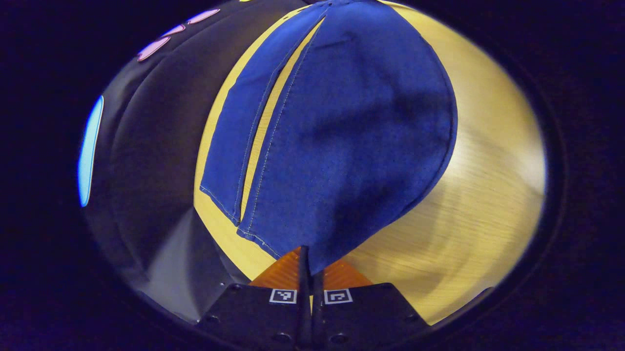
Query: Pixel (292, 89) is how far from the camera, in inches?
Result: 6.2
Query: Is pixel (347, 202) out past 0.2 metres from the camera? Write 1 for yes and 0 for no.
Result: 0
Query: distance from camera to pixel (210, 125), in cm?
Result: 32.6
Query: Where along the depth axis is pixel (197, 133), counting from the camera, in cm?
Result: 34.2
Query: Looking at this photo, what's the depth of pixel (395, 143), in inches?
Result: 3.8
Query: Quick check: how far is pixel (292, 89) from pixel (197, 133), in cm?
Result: 35.8
